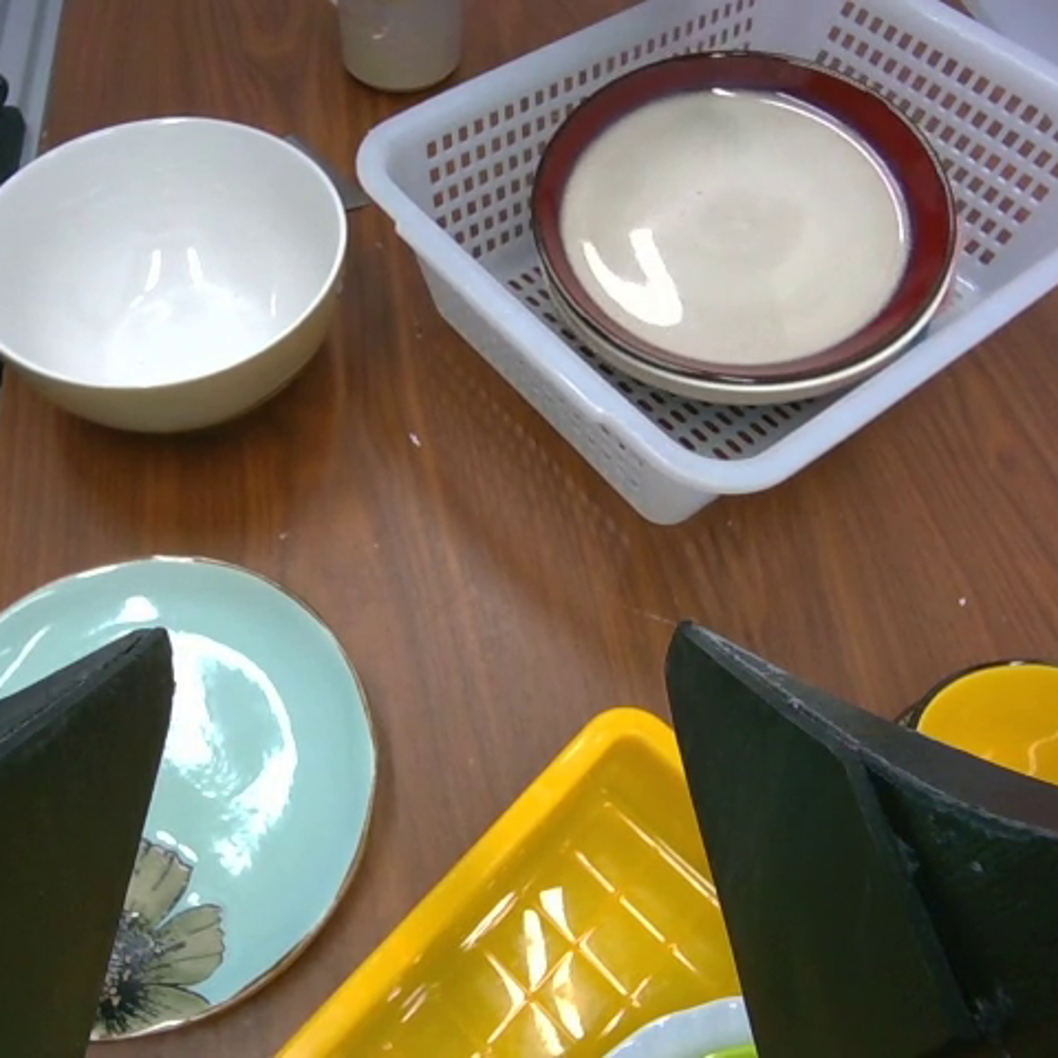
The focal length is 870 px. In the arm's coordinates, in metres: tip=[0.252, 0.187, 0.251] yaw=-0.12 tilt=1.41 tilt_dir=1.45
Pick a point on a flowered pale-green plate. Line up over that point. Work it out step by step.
Flowered pale-green plate: at (263, 794)
Where the gripper would land: (415, 883)
Offset right in the picture: about -0.061 m
Offset up in the picture: about 0.030 m
Picture right, in the arm's axes = (cos(yaw), sin(yaw)) = (cos(-0.12), sin(-0.12)) = (0.993, -0.120)
Picture up, in the arm's axes = (-sin(yaw), cos(yaw)) = (0.120, 0.993)
Move = offset right * picture right + offset up * picture up = -0.061 * (0.993, -0.120) + 0.030 * (0.120, 0.993) = (-0.057, 0.037) m
Target = tip + move = (0.252, 0.187) + (-0.057, 0.037) = (0.195, 0.224) m
Length of the move = sqrt((-0.057)^2 + 0.037^2) = 0.068 m
Lined up to begin with (within 0.02 m)? 0.068 >= 0.02, so no
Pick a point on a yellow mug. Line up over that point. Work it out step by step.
Yellow mug: at (1037, 717)
Where the gripper would land: (415, 883)
Offset right in the picture: about 0.221 m
Offset up in the picture: about 0.042 m
Picture right, in the arm's axes = (cos(yaw), sin(yaw)) = (cos(-0.12), sin(-0.12)) = (0.993, -0.120)
Picture up, in the arm's axes = (-sin(yaw), cos(yaw)) = (0.120, 0.993)
Move = offset right * picture right + offset up * picture up = 0.221 * (0.993, -0.120) + 0.042 * (0.120, 0.993) = (0.224, 0.015) m
Target = tip + move = (0.252, 0.187) + (0.224, 0.015) = (0.476, 0.202) m
Length of the move = sqrt(0.224^2 + 0.015^2) = 0.225 m
Lined up to begin with (within 0.02 m)? 0.225 >= 0.02, so no
